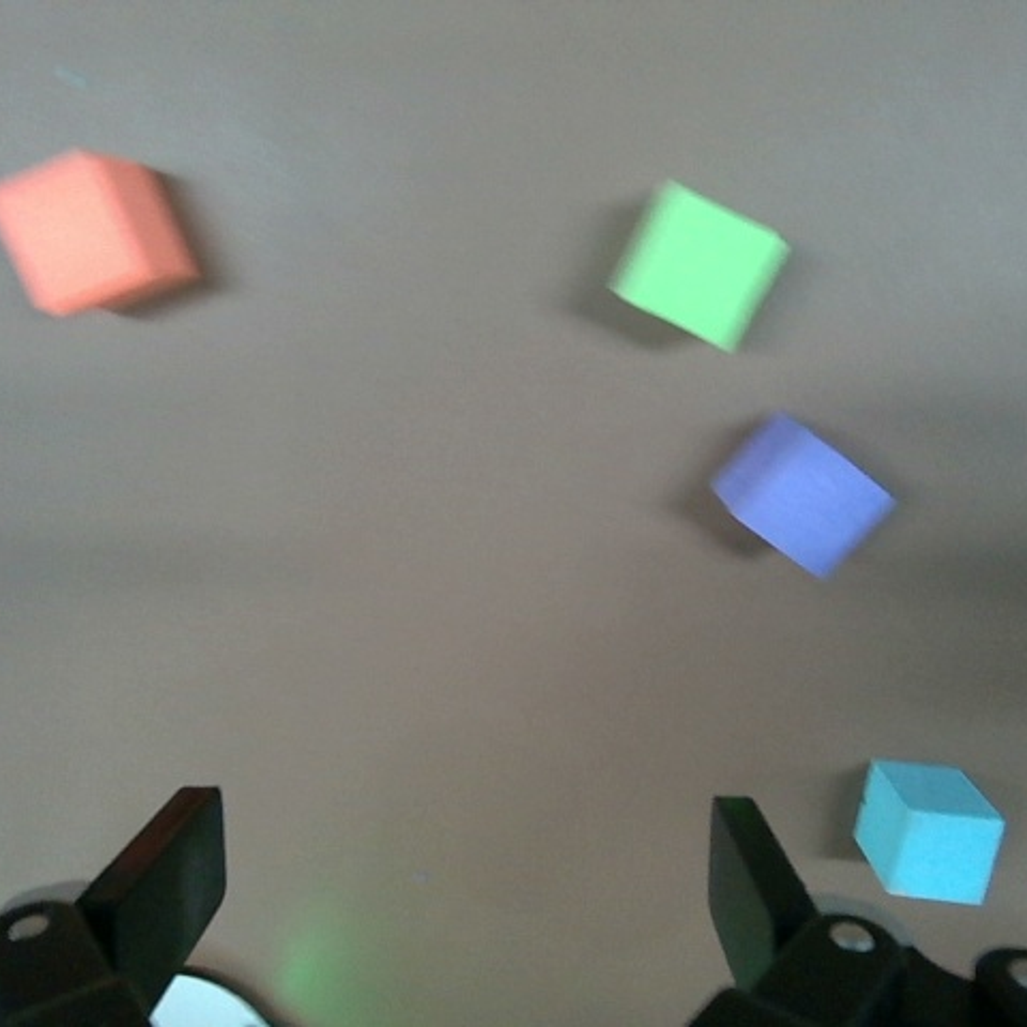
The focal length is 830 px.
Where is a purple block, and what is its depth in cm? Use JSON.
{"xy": [786, 482], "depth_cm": 43.3}
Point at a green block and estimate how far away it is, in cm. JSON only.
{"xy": [700, 266], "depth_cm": 40.5}
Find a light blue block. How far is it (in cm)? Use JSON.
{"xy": [929, 835], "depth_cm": 49.4}
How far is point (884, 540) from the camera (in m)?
0.51
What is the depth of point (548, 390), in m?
0.49
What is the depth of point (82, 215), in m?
0.42
